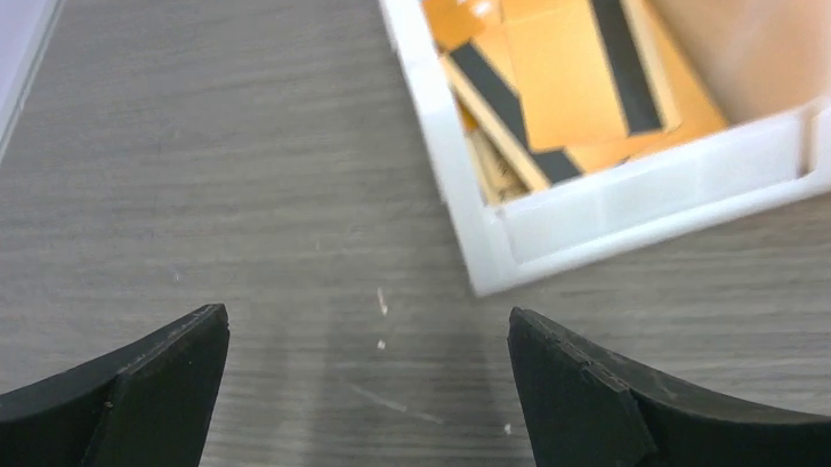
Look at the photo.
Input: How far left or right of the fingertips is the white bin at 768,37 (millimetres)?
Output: 125 millimetres right.
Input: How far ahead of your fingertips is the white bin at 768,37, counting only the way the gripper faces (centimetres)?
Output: 6.7 centimetres.
